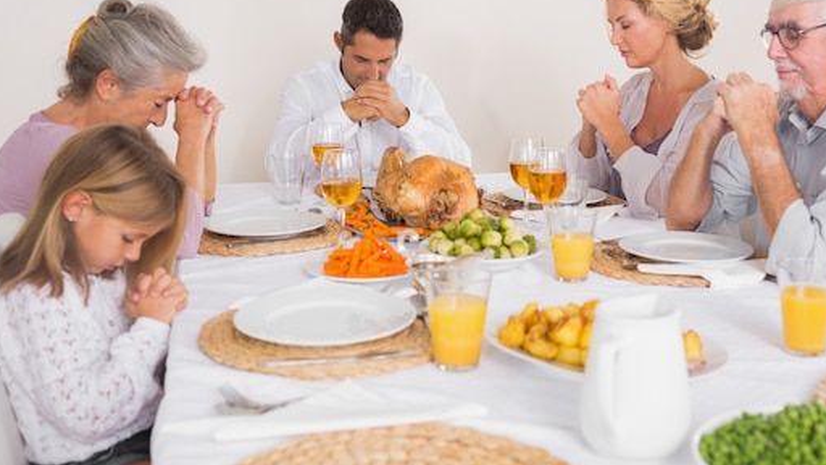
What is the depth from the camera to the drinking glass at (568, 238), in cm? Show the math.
Edge pixels: (572, 206), (567, 282)
True size across the line of sight ≈ 12.9 cm
Size in pixels = √((572 - 567)² + (282 - 206)²) = 76 px
Focal length ≈ 910 px
Distance = focal length · true size / size in pixels = 910 · 12.9 / 76 = 154.5 cm
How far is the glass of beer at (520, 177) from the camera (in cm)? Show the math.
Edge pixels: (533, 138), (524, 221)
True size across the line of sight ≈ 18.2 cm
Size in pixels = √((533 - 524)² + (221 - 138)²) = 83 px
Distance = focal length · true size / size in pixels = 910 · 18.2 / 83 = 199.5 cm
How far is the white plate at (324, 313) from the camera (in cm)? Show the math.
Edge pixels: (234, 312), (416, 312)
True size across the line of sight ≈ 26.4 cm
Size in pixels = 416 - 234 = 182 px
Distance = focal length · true size / size in pixels = 910 · 26.4 / 182 = 132.0 cm
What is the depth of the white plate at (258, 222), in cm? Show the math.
Edge pixels: (204, 227), (326, 219)
True size across the line of sight ≈ 26.7 cm
Size in pixels = √((326 - 204)² + (227 - 219)²) = 122 px
Distance = focal length · true size / size in pixels = 910 · 26.7 / 122 = 199.2 cm
